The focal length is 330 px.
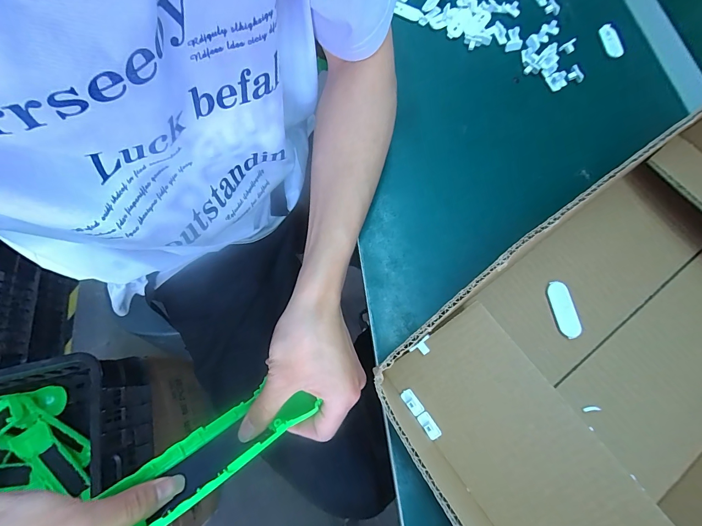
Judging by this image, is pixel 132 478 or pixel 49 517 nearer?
pixel 49 517

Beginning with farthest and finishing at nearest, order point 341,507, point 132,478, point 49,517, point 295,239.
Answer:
point 295,239, point 341,507, point 132,478, point 49,517

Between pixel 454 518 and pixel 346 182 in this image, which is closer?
pixel 454 518

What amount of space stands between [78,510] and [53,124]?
216mm

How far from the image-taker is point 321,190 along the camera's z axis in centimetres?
29.5

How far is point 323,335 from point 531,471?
183 mm

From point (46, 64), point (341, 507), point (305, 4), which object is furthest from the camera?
point (341, 507)

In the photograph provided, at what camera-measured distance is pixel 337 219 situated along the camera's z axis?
27.7 centimetres

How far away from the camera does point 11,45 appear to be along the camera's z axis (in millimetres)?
144

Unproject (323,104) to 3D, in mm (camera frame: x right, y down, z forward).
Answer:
(-26, -150, 314)

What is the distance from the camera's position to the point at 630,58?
1.336 ft

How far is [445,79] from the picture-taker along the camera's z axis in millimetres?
396

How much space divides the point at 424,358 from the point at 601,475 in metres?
0.141

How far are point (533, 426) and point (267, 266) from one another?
32.1 cm

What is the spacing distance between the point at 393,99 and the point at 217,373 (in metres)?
0.343

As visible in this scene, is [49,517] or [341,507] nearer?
[49,517]

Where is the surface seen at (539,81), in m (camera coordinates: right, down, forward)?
(0.224, -0.216, 0.396)

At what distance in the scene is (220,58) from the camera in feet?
0.736

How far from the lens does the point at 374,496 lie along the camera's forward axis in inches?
12.91

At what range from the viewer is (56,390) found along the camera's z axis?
2.001 feet

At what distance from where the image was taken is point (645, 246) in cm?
31.3

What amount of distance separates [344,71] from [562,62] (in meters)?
0.277

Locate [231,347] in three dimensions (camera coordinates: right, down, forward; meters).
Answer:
(-0.137, 0.096, 0.380)
